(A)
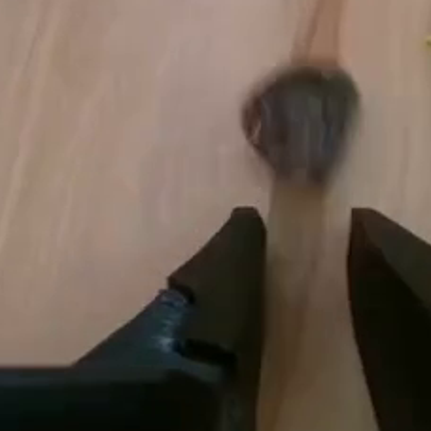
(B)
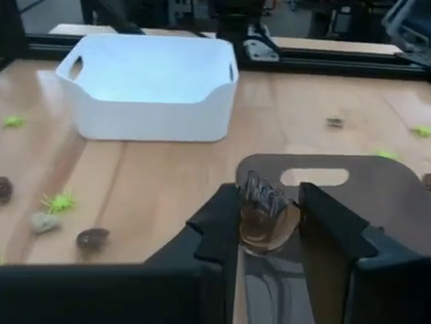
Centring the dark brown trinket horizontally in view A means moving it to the left.
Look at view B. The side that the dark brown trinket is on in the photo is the left.
